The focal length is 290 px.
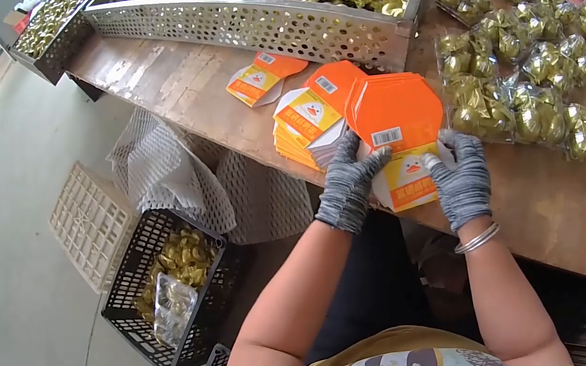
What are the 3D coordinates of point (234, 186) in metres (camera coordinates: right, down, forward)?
(-0.186, 0.014, 0.922)

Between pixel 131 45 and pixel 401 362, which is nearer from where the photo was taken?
pixel 401 362

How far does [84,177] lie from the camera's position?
887 millimetres

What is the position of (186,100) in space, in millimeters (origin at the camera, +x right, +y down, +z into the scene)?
(-229, -167, 572)

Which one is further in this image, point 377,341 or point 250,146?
point 250,146

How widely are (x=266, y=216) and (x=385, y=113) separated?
0.65 m

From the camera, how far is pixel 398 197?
37.5cm

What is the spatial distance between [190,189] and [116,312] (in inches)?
19.34

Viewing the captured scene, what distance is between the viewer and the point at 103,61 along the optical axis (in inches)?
28.78

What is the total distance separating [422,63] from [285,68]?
0.27 m

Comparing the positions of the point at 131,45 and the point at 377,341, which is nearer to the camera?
the point at 377,341

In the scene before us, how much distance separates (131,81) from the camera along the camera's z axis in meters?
0.65

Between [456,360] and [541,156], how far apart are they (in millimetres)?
383

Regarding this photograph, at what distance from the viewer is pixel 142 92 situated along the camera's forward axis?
613 millimetres

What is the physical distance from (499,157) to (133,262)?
98.8 cm

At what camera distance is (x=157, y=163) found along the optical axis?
945 millimetres

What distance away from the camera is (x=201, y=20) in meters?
0.55

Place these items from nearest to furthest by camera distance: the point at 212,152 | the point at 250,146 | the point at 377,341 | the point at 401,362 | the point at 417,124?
the point at 401,362
the point at 417,124
the point at 377,341
the point at 250,146
the point at 212,152

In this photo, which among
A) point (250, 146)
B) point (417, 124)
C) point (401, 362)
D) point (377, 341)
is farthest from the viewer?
point (250, 146)

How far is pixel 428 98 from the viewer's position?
352 mm

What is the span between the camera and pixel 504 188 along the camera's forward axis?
379 millimetres

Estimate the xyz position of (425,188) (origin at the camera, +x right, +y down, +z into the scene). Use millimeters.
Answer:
(177, 9, 368)

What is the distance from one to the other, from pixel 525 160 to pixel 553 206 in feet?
0.32
